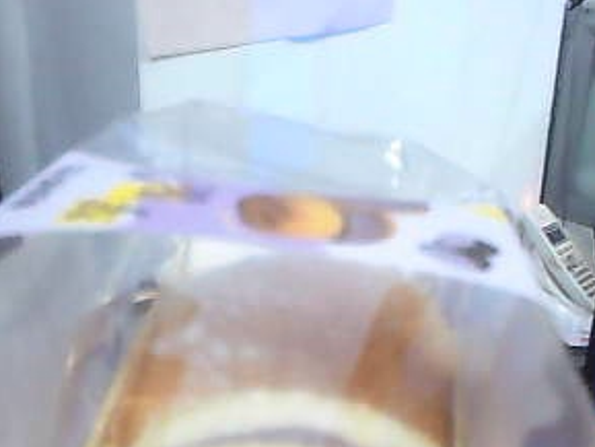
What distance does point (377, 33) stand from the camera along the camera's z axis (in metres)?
0.936

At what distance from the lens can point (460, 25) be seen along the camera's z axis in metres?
1.022

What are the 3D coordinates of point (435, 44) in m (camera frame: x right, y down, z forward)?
(0.149, -0.194, 1.003)

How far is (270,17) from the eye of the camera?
0.835 metres

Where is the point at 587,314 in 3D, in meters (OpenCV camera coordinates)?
(0.352, 0.110, 1.118)

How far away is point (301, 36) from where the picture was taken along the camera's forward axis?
86.7 cm

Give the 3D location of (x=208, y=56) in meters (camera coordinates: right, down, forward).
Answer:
(-0.075, -0.143, 0.804)

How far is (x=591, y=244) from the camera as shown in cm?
123.6

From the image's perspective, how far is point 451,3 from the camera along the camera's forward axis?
1.002m

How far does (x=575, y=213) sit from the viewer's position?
1.405m

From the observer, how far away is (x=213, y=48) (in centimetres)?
80.5

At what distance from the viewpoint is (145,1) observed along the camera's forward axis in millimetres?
746
